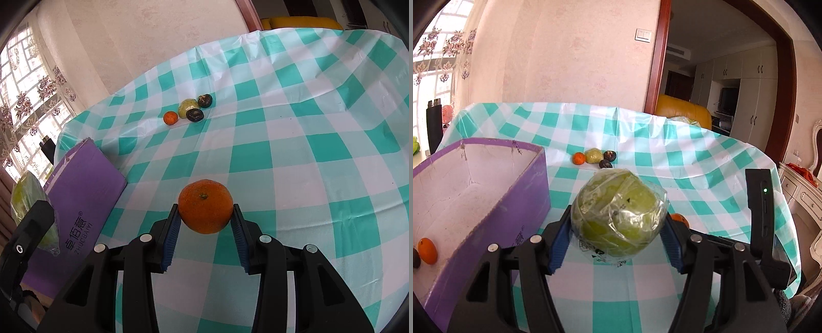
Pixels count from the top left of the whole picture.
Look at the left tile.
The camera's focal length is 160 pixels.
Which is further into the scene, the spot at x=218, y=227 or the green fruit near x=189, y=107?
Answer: green fruit near x=189, y=107
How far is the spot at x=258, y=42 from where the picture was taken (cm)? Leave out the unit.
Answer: 29.9
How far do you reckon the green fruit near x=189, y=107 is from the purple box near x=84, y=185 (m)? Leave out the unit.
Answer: 0.303
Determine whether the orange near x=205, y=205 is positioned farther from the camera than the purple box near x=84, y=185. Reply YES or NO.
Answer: NO
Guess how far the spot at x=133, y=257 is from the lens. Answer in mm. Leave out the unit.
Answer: 61
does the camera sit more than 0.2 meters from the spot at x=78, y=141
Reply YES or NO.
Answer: YES
